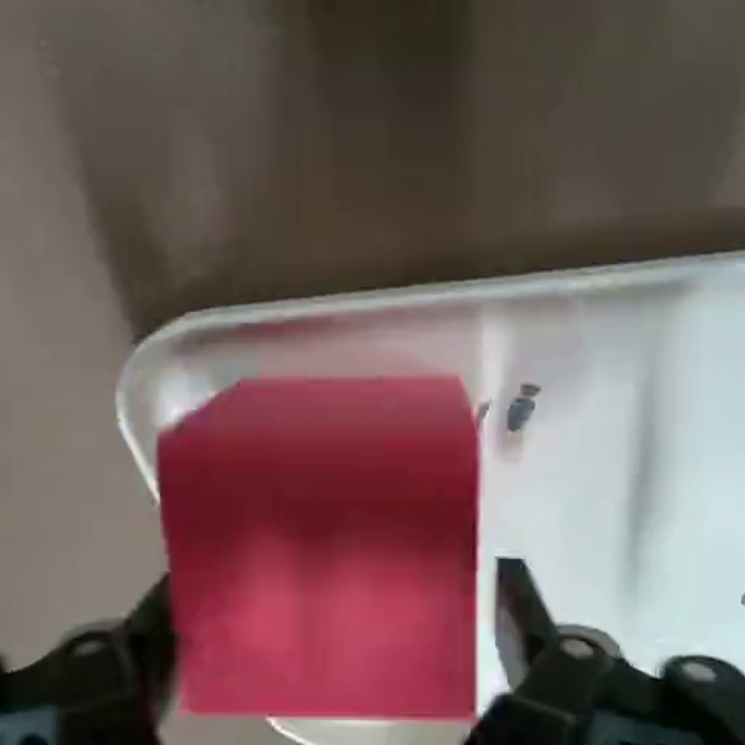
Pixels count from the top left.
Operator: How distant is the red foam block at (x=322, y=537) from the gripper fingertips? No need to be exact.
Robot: The red foam block at (x=322, y=537) lies roughly 5 cm from the fingertips.
